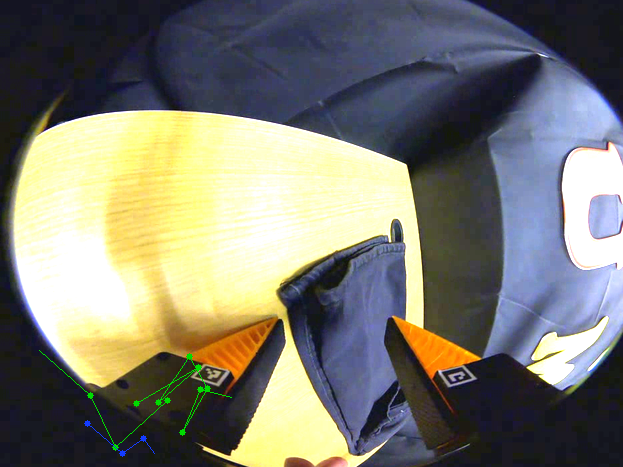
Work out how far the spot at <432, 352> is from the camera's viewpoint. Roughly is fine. I'd say 8 centimeters.
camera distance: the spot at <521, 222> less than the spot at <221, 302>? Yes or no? No.
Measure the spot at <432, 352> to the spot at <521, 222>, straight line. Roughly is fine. ~36 centimeters
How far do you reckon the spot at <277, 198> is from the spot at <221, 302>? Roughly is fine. Approximately 9 centimeters.
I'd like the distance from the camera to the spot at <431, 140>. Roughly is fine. Its depth is about 35 centimeters.
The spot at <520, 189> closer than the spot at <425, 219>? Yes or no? Yes.
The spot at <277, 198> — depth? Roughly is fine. I'd say 16 centimeters.
